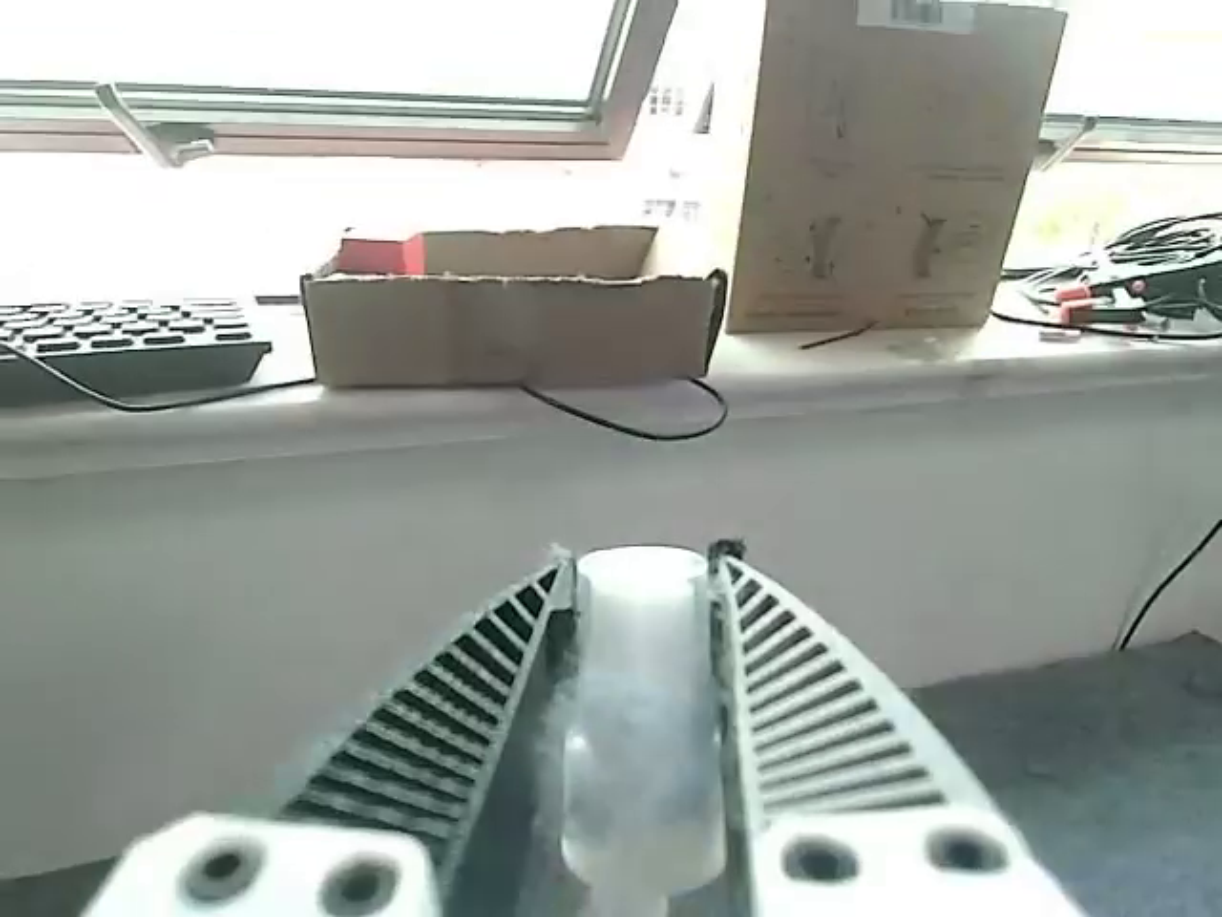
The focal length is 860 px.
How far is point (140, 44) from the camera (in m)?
0.70
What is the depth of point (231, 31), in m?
0.71
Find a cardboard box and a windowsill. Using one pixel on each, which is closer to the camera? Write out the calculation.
Cardboard box: at (562, 306), depth ≈ 38.2 cm
Windowsill: at (766, 377), depth ≈ 45.5 cm
Depths: 38.2 < 45.5
Closer: cardboard box
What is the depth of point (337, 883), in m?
0.07
